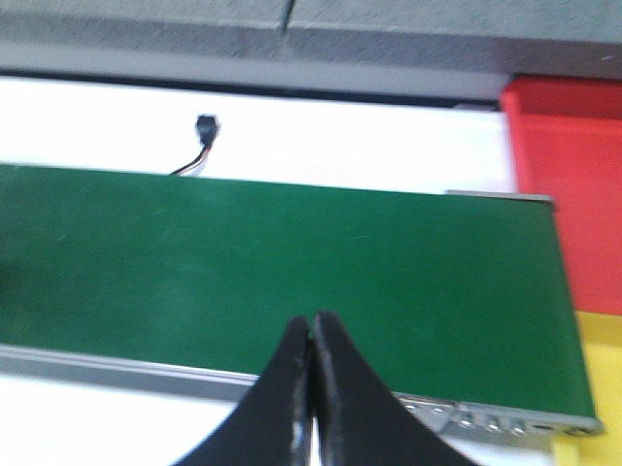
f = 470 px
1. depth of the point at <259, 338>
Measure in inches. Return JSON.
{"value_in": 11.4}
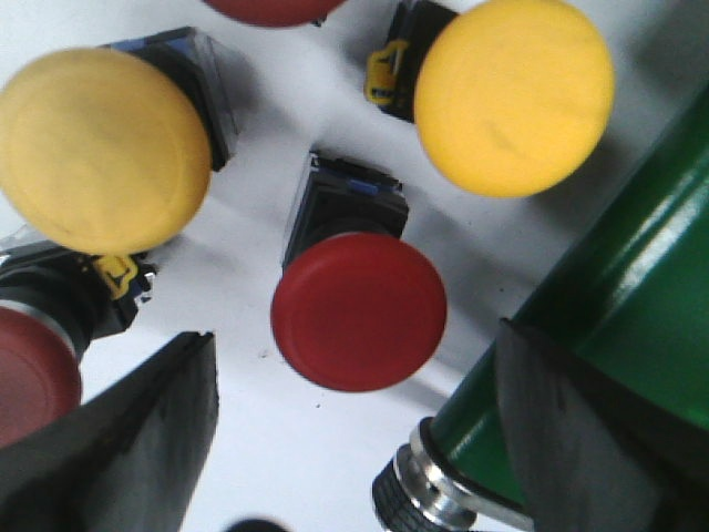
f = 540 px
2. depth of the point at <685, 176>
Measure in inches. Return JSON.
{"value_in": 4.8}
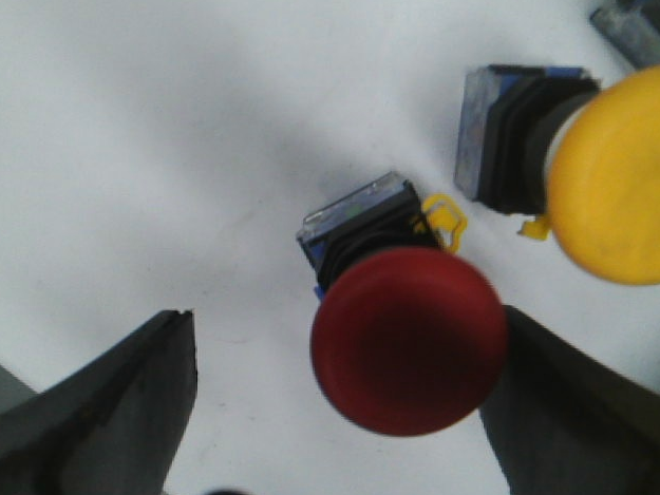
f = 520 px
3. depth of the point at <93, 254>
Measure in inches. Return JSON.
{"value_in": 6.6}
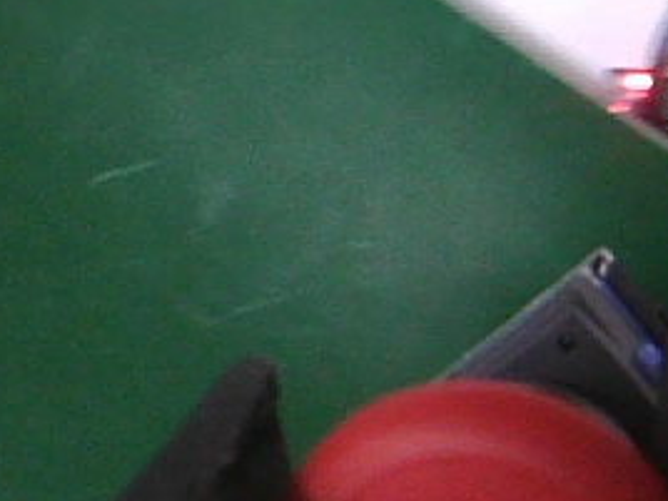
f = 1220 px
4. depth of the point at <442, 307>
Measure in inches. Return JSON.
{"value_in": 8.1}
